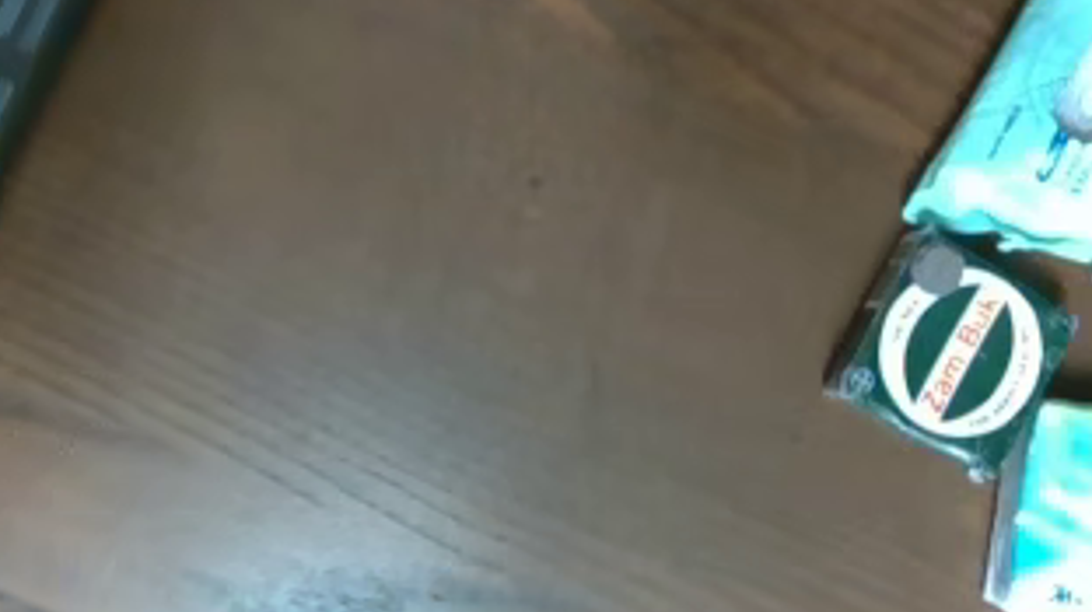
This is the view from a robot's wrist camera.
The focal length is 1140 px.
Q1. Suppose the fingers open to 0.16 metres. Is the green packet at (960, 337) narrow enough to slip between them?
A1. Yes

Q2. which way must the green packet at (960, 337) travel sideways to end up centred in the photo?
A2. Left

